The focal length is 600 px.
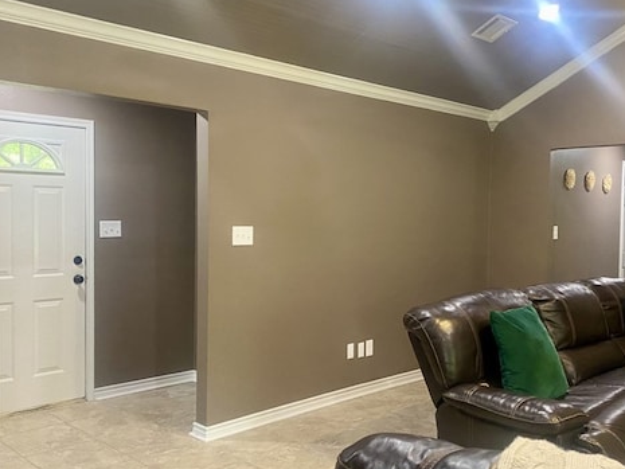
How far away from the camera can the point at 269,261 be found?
394 centimetres

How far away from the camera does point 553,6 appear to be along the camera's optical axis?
423 cm

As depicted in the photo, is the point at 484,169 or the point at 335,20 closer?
the point at 335,20

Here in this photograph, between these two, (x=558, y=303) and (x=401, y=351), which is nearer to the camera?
(x=558, y=303)

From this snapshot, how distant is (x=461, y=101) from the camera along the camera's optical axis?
5.27 metres

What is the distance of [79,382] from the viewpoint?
437 cm

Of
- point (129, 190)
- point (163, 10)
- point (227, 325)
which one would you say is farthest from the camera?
point (129, 190)

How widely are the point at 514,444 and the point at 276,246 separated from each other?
10.1 ft

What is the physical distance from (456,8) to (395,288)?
2141 millimetres

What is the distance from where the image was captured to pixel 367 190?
4596mm

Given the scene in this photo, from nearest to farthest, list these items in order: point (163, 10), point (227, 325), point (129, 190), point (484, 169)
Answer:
point (163, 10) < point (227, 325) < point (129, 190) < point (484, 169)

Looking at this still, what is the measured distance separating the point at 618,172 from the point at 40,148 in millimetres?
5764

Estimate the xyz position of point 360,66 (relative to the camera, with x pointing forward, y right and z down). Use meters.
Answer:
(4.27, 0.34, -1.19)

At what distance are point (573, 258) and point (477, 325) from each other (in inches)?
140

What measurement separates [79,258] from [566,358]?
3294 mm

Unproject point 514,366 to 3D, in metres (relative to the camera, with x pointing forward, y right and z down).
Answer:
(2.74, 0.93, 0.61)

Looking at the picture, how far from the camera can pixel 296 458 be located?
3343 millimetres

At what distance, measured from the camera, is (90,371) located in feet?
14.3

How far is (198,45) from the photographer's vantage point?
3.50 metres

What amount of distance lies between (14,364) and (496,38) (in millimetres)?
4125

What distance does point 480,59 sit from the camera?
4.73 m

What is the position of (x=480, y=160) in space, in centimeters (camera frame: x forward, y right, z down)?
(562, 157, -69)
